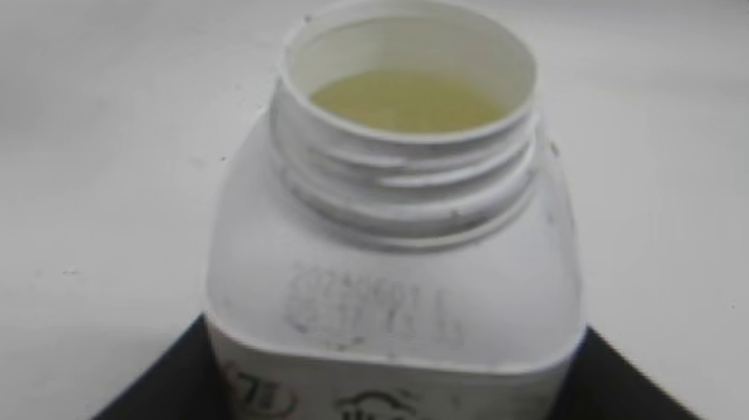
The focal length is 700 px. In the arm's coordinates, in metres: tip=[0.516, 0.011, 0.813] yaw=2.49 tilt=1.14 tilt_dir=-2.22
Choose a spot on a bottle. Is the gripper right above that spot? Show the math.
Bottle: pixel (393, 312)
Going straight down, the gripper lands at: (386, 357)
Gap right in the picture ≈ 0.000 m
Gap up in the picture ≈ -0.012 m (measured parallel to the ground, though from here the point appears above the landing spot)
Picture right, in the arm's axes = (cos(yaw), sin(yaw)) = (cos(2.49), sin(2.49)) = (-0.795, 0.606)
Picture up, in the arm's axes = (-sin(yaw), cos(yaw)) = (-0.606, -0.795)
Move = gap right × picture right + gap up × picture up = 0.000 × (-0.795, 0.606) + (-0.012) × (-0.606, -0.795) = (0.007, 0.010) m
Goal = tip + move = (0.516, 0.011) + (0.007, 0.010) = (0.523, 0.021) m
Distance to move = √(0.007² + 0.010²) = 0.012 m
Lined up (within 0.02 m)? 0.012 < 0.02, so yes
